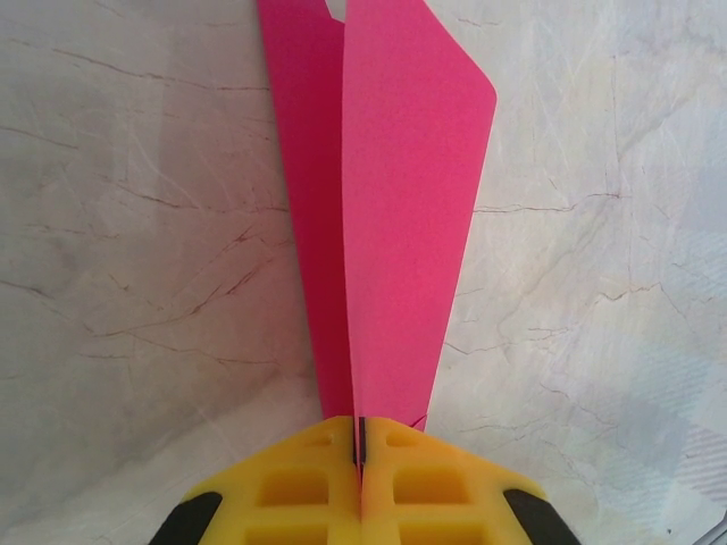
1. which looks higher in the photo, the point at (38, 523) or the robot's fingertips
The robot's fingertips
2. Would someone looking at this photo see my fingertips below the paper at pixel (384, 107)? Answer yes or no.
Yes
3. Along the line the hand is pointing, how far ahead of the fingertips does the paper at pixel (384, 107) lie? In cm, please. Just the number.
5.4
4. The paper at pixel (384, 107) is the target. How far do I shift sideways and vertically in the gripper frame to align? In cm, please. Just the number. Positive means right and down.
[0.6, -6.1]
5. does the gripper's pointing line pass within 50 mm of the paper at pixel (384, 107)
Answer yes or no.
No
